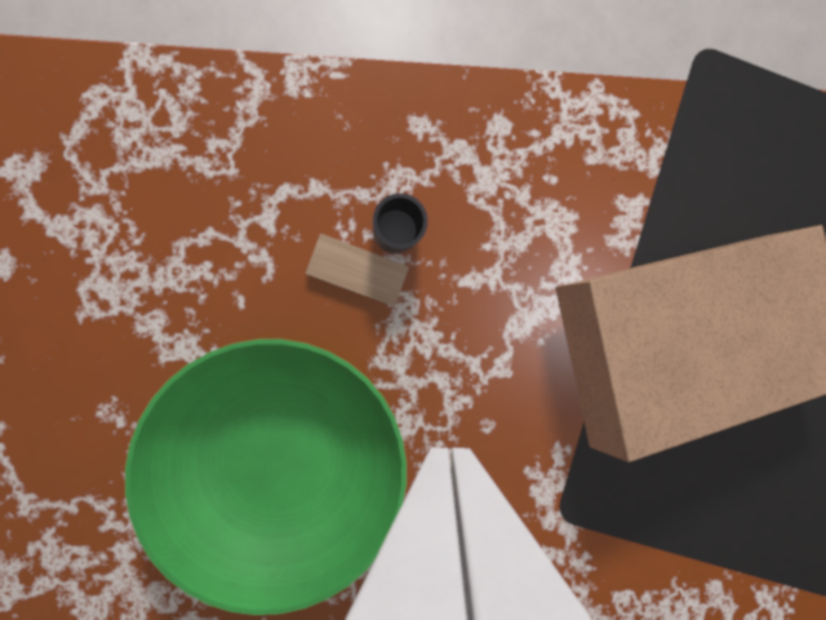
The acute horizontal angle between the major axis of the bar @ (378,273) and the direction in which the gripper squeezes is 19 degrees.
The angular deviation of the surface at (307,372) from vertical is 47 degrees.
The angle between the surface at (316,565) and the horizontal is 50 degrees.
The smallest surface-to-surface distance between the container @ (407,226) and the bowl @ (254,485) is 8 cm.
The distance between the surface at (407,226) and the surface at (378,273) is 4 cm.
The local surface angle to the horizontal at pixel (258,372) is 40 degrees.
